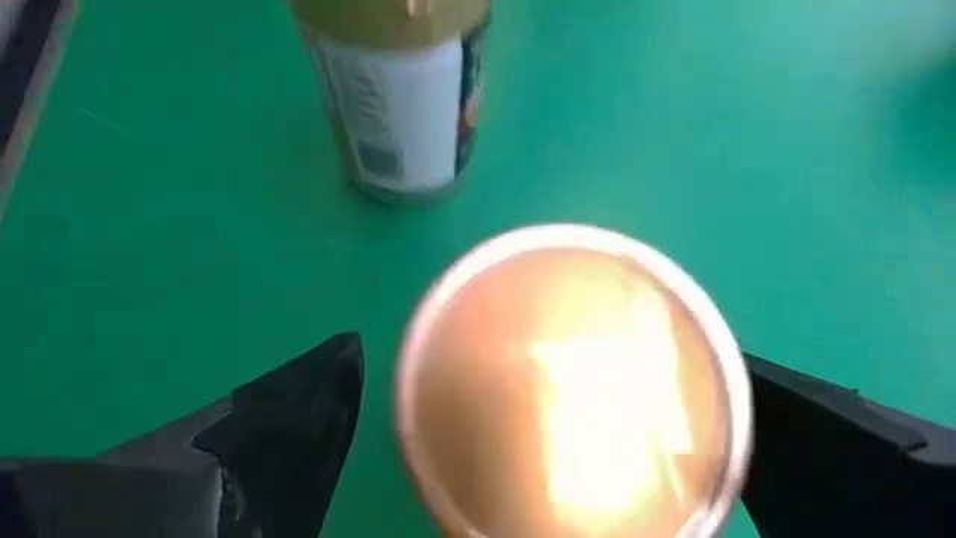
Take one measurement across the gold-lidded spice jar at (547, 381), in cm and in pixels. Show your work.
Actual span ≈ 5.9 cm
Edge pixels: (396, 381), (749, 381)
Apparent span = 749 - 396 = 353 px
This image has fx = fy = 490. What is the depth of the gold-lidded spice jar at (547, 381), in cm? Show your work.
Depth = focal length × actual span / apparent span = 490 × 5.9 / 353 = 8.2 cm
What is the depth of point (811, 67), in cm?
26.1
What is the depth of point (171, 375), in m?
0.18
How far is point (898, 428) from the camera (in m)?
0.06
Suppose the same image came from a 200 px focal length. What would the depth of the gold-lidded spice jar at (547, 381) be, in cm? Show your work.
Depth = focal length × actual span / apparent span = 200 × 5.9 / 353 = 3.3 cm
